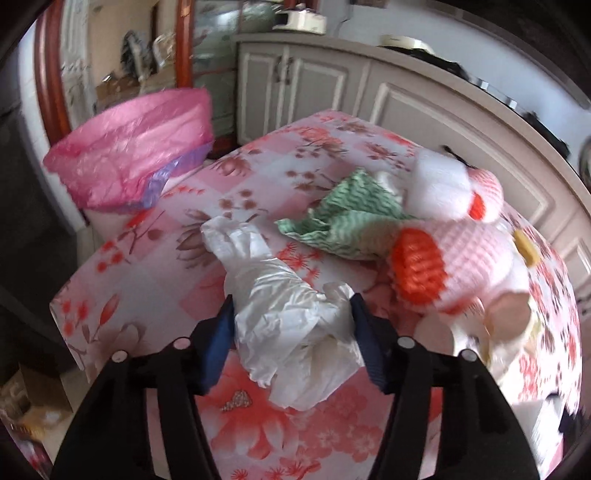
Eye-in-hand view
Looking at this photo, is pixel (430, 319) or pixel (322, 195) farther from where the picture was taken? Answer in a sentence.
In terms of distance to the camera, between pixel (430, 319) and pixel (322, 195) the larger belongs to pixel (322, 195).

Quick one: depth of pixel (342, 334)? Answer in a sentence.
The distance from the camera to pixel (342, 334) comes out to 4.1 inches.

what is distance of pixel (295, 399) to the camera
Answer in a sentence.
The picture puts pixel (295, 399) at a depth of 4.1 inches.

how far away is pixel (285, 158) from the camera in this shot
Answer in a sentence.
The camera is separated from pixel (285, 158) by 11.4 inches.

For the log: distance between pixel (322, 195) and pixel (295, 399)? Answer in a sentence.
Pixel (322, 195) and pixel (295, 399) sit about 7.9 inches from each other.

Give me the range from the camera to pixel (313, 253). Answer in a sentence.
Seen from the camera, pixel (313, 253) lies at a depth of 7.6 inches.

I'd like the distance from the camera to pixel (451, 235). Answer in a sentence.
Pixel (451, 235) is at a depth of 4.6 inches.

